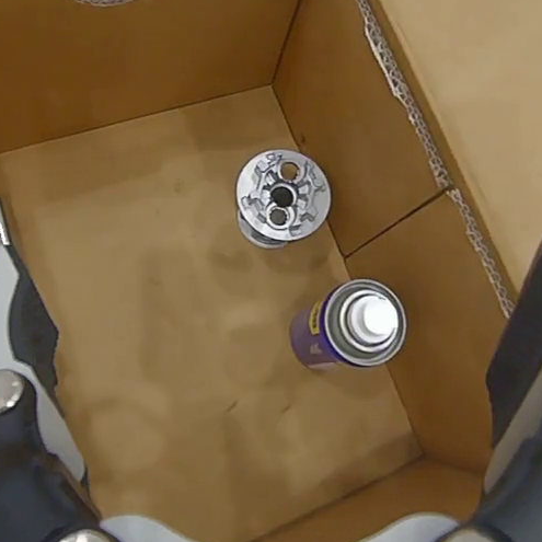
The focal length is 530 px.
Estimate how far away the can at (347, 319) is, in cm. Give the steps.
True size ≈ 3.9 cm
Opposite edges: (346, 283), (349, 365)
Size in pixels = √((349 - 346)² + (365 - 283)²) = 82 px
Depth = focal length · true size / size in pixels = 530 · 3.9 / 82 = 25.2 cm
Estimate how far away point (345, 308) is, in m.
0.261
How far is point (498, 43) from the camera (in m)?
0.237
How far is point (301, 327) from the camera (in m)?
0.328
